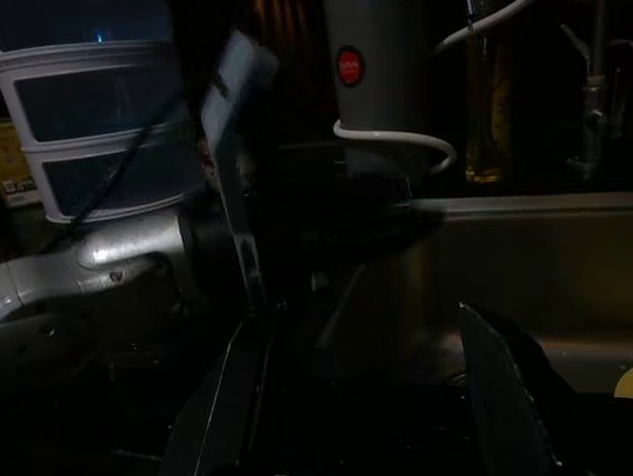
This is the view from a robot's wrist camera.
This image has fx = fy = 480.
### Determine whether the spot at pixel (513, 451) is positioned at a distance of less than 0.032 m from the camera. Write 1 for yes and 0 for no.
0

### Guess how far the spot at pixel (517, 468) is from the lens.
7.4 cm.

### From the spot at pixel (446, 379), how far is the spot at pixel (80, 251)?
45.8 cm.

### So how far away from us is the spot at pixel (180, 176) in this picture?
67.7 cm.

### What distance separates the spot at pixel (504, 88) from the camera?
53.2 cm.

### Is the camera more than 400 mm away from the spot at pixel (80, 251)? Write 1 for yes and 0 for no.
0

